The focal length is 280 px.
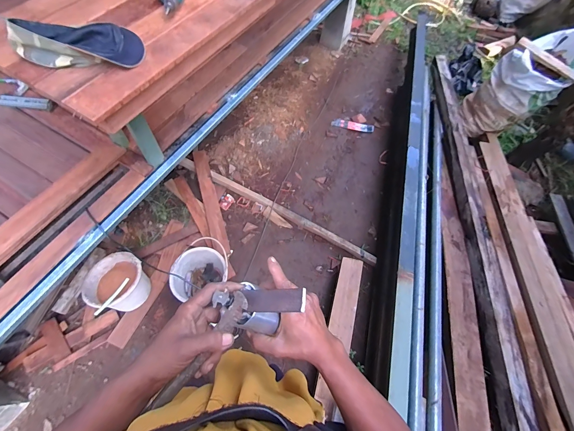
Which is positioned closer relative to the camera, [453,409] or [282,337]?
[282,337]

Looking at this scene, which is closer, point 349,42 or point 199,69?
point 199,69

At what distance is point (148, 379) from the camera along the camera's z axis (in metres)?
0.333

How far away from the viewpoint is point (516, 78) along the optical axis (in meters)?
1.570

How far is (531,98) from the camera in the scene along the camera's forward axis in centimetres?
159.6

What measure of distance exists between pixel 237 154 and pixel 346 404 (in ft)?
5.465

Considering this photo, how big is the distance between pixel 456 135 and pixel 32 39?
79.50 inches

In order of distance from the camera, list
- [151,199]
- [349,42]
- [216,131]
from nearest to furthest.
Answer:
[151,199]
[216,131]
[349,42]

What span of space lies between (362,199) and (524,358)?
3.475ft

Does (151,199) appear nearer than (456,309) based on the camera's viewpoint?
No

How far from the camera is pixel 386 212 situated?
1596 millimetres

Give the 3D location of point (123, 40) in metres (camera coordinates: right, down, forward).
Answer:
(-0.403, -0.431, 0.688)

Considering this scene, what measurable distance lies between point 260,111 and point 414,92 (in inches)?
40.64

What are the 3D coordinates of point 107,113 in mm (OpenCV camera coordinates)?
(-393, -222, 610)

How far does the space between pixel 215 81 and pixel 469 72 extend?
2093 millimetres

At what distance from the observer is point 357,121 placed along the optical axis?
207.5 cm

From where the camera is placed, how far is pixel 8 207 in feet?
3.373

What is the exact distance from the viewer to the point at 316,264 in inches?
61.48

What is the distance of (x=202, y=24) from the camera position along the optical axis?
76.0 centimetres

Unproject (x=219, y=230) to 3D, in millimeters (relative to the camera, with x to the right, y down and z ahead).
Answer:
(-373, 84, 1539)

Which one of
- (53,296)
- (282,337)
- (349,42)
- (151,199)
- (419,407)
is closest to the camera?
(282,337)

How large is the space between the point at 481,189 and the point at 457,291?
24.84 inches

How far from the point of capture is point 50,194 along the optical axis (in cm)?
91.0
